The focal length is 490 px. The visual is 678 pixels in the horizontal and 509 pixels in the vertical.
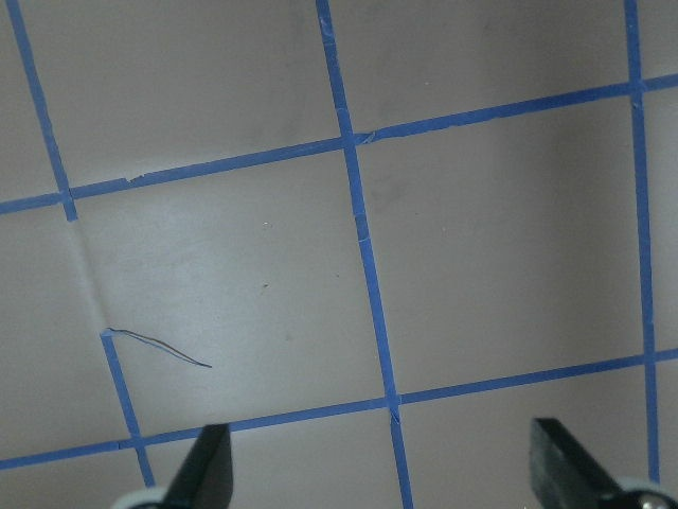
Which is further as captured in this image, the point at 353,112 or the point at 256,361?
the point at 256,361

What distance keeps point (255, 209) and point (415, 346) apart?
18.9 cm

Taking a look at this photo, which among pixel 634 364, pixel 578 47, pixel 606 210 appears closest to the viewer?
pixel 578 47

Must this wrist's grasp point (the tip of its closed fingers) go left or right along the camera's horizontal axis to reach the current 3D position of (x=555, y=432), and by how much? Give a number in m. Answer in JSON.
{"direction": "right", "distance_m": 0.046}

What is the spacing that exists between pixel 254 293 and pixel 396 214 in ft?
0.471

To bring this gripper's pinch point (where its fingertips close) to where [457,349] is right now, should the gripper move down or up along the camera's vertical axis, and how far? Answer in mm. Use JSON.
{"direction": "down", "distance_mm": 29}

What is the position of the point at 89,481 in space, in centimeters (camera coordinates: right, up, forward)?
(-24.7, -22.3, 48.1)

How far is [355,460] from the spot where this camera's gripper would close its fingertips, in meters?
0.344

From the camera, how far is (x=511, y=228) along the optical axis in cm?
42.6

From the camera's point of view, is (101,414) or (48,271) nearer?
(48,271)

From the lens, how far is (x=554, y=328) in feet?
1.458

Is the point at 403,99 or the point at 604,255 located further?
the point at 604,255

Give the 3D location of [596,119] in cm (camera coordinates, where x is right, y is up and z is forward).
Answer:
(21.1, 11.2, 40.6)

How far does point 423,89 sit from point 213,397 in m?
0.332

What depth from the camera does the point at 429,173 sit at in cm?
41.6

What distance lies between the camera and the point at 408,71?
400mm

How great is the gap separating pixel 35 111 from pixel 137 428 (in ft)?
0.975

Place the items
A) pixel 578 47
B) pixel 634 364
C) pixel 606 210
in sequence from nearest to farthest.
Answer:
1. pixel 578 47
2. pixel 606 210
3. pixel 634 364

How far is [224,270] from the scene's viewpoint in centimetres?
43.6

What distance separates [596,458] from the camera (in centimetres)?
47.1

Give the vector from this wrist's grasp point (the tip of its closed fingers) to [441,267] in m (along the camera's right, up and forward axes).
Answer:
(0.076, 0.046, 0.274)

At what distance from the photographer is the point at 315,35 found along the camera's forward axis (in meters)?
0.394

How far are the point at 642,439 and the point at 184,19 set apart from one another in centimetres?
55.5

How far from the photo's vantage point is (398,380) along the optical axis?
456 millimetres

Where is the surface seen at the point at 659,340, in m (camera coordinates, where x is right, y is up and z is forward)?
(0.289, -0.078, 0.446)

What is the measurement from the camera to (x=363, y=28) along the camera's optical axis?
0.393m

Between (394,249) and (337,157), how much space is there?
0.307ft
